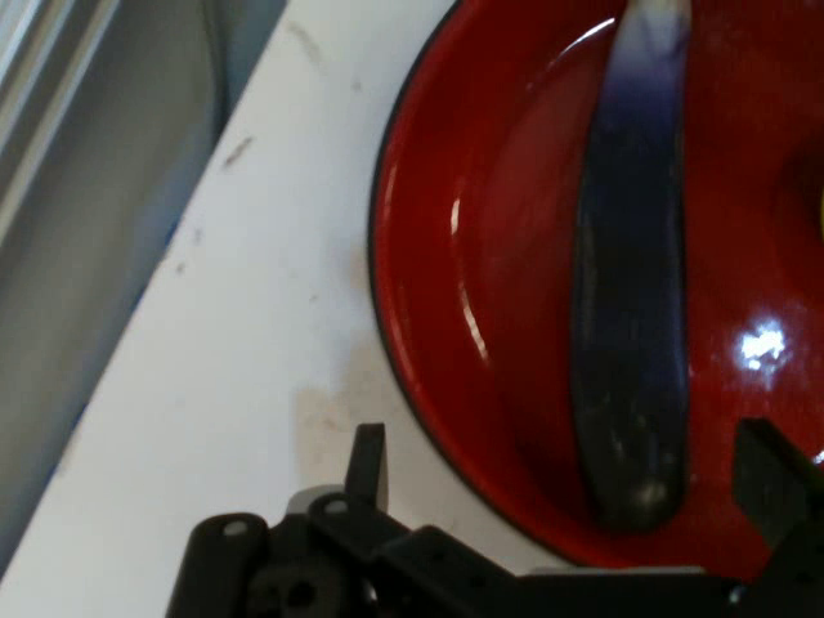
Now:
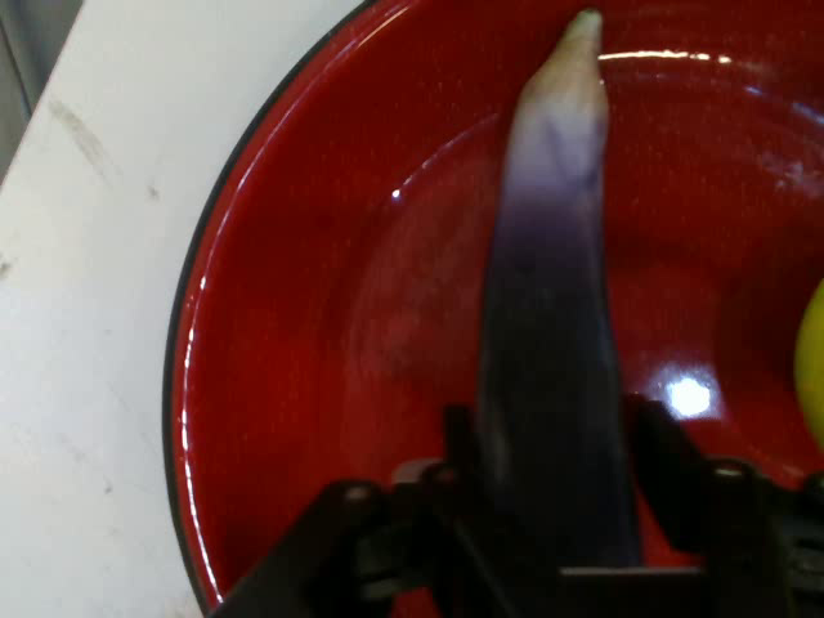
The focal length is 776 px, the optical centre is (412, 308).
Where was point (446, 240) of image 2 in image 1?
[565, 119]
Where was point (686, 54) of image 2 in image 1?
out of view
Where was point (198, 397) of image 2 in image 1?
[390, 212]
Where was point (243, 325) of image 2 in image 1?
[420, 169]
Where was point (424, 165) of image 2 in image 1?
[551, 64]
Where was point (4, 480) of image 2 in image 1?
[242, 287]
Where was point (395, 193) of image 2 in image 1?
[529, 85]
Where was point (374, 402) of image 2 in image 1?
[505, 237]
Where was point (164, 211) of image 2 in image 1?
[361, 100]
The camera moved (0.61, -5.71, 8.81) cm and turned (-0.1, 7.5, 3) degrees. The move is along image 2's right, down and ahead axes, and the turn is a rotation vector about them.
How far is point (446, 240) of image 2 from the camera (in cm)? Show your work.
Same point in image 1: (565, 119)
Lens distortion: small
Without the rotation = (565, 119) rotated by (0.1, -7.5, -3) degrees = (452, 116)
Disparity in y = 116 − 240 = -124 px
Pixels from centre = 116 − 308 = -192 px
Depth = (focal length × move down − pixels from centre × move ahead) / disparity = (776 × (-5.71) − (-192) × 8.81) / (-124) = (-4430.96 − (-1691.52)) / (-124) = -2739.44 / (-124) = 22.1 cm
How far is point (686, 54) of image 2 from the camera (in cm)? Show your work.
Same point in image 1: out of view, so can't triangulate
Estimated depth ≈ 21.4 cm
